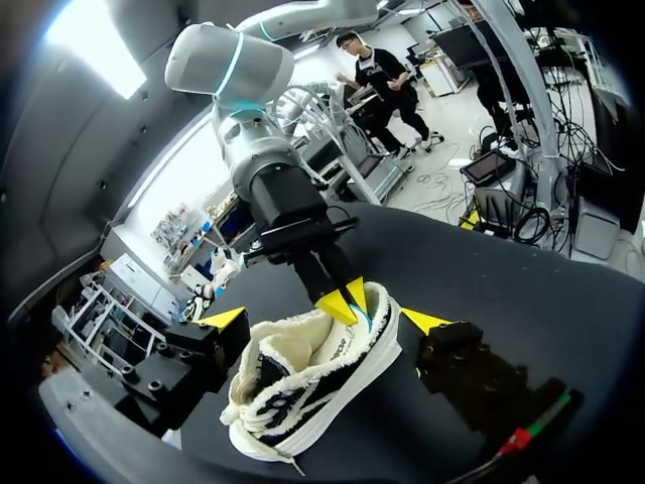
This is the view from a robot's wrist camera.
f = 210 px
Depth check: is point (x=458, y=157) in front of point (x=255, y=372) from the camera's point of view? No.
Depth check: is point (x=476, y=128) in front of point (x=440, y=301) from the camera's point of view? No.
Depth check: is point (x=459, y=115) in front of point (x=294, y=303) from the camera's point of view? No.
Quick one: depth of point (x=147, y=290), in feet? Just the number. 9.5
